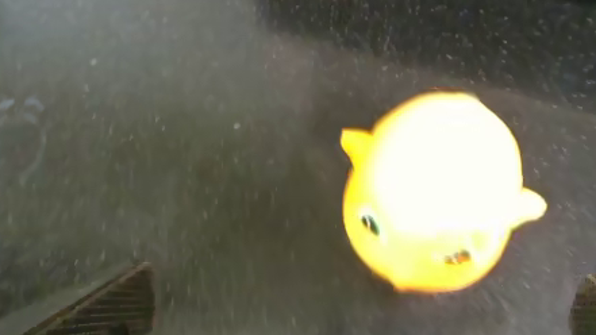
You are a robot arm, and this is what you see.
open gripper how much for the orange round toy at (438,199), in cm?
~6.6 centimeters
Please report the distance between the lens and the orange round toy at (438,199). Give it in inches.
~5.3 inches
